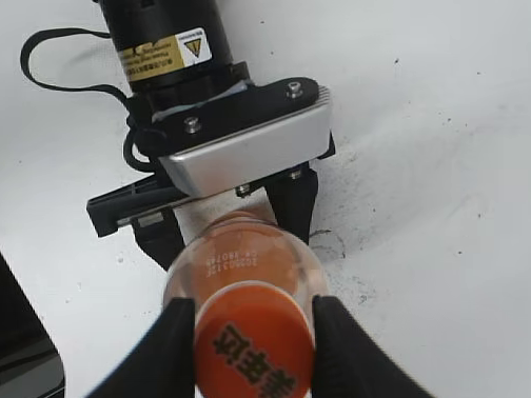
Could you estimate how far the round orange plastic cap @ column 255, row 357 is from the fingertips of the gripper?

0.9 cm, roughly.

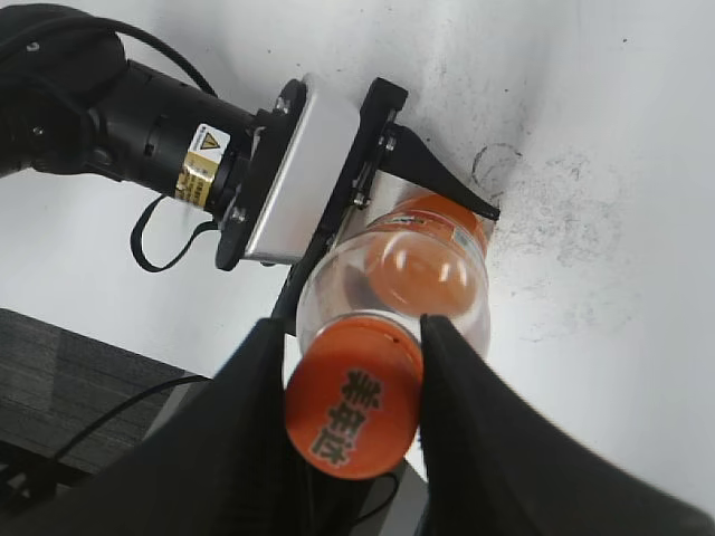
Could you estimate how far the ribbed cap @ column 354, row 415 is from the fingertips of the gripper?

1.7 cm, roughly.

